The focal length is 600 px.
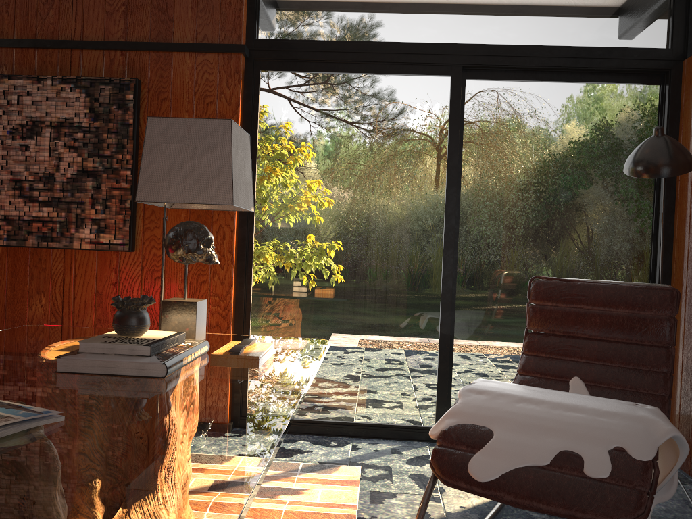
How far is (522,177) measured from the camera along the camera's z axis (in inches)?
121

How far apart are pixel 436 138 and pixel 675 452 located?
186cm

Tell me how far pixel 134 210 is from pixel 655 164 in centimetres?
238

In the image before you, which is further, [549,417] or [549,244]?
[549,244]

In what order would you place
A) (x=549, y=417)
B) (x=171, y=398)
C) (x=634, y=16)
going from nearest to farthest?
1. (x=171, y=398)
2. (x=549, y=417)
3. (x=634, y=16)

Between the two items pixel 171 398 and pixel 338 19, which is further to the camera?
pixel 338 19

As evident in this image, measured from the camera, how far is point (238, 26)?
9.90ft

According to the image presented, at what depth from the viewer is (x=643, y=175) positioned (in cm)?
237

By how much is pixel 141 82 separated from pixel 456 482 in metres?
2.47

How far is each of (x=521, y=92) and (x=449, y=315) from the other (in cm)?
120

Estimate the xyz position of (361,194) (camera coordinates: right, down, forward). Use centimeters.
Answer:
(8, -33, 308)

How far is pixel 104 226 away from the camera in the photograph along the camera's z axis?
3005mm

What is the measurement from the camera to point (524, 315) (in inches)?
122

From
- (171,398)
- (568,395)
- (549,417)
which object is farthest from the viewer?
(568,395)

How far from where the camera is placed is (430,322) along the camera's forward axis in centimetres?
307

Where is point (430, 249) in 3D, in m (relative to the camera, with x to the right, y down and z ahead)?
(0.43, -0.05, 3.07)

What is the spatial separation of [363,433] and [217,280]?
42.8 inches

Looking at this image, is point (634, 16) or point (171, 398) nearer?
point (171, 398)

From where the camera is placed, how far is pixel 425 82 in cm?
305

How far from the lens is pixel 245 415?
3.90 feet

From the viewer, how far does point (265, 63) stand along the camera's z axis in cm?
309

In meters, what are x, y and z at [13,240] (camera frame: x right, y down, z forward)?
(-1.68, -0.09, 3.03)

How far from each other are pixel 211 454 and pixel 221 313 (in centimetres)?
213
